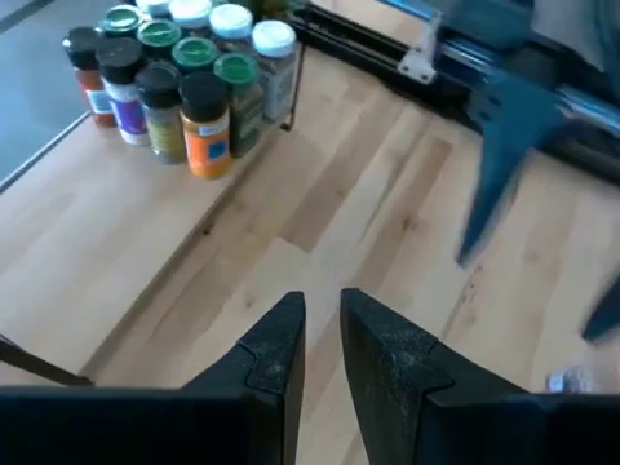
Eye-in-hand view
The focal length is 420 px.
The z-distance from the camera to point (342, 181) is 546 millimetres.
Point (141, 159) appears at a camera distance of 464 millimetres.
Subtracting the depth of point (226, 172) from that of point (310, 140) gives 105 millimetres.
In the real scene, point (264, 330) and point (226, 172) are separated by 408 millimetres, point to point.
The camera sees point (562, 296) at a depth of 506 millimetres.
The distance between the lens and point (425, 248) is 512 millimetres.
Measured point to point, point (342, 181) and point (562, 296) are 291 millimetres apart.
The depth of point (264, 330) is 79 millimetres.
